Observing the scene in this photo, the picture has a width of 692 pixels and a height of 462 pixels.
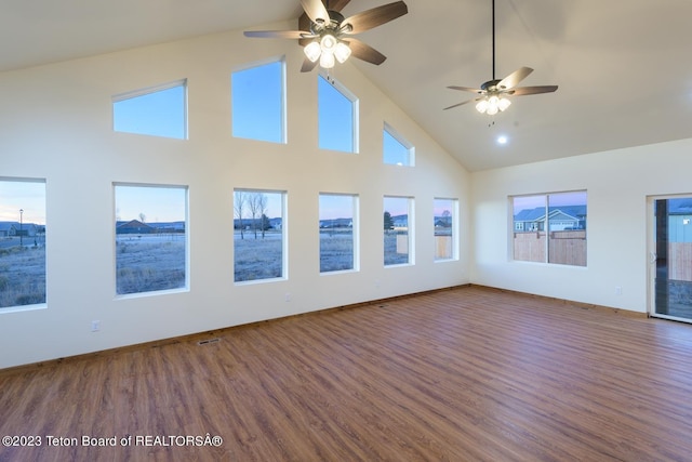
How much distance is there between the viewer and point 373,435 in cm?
229

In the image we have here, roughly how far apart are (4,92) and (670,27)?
22.8 feet

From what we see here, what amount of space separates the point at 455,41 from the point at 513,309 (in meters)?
4.46

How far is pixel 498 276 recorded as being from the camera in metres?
7.11

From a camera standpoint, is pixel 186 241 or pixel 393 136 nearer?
pixel 186 241

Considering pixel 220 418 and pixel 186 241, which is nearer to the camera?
pixel 220 418

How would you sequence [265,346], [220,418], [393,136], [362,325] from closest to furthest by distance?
[220,418], [265,346], [362,325], [393,136]

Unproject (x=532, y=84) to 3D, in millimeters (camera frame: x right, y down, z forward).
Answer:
(2697, -2111, 4531)

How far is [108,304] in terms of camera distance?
3.74 meters

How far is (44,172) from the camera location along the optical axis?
342 centimetres

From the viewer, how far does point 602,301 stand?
18.1ft

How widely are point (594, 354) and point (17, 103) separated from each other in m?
6.91

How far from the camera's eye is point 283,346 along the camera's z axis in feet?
13.0

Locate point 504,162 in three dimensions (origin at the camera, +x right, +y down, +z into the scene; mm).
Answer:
(3426, -1473, 6777)

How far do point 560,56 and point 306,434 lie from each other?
5.10 metres

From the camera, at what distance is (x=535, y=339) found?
415 cm

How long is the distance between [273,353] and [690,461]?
3.55 metres

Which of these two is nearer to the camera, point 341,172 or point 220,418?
point 220,418

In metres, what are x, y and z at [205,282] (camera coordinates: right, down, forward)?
(-1.95, 0.72, 4.36)

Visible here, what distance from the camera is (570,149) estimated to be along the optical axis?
5695 millimetres

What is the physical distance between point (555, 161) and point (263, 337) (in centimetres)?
620

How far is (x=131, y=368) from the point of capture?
3.39 m

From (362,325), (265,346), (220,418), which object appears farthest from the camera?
(362,325)
